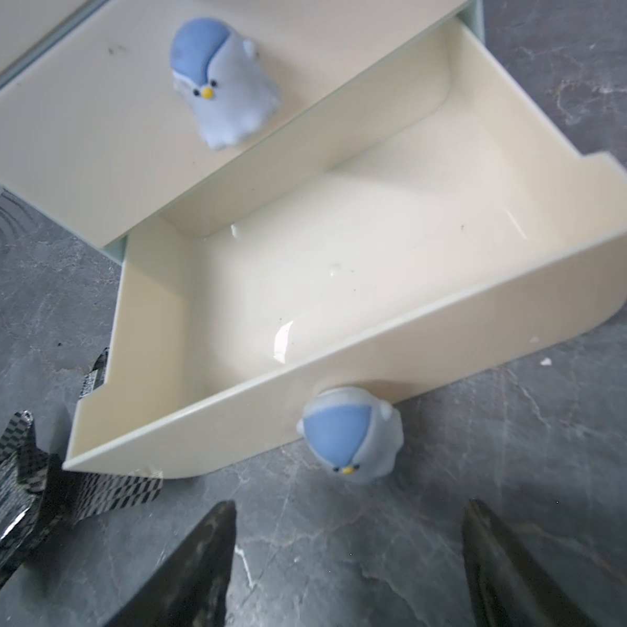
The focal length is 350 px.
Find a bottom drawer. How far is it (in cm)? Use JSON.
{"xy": [428, 242], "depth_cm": 15.1}
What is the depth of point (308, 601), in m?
0.112
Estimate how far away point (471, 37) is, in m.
0.129
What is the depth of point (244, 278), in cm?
18.5
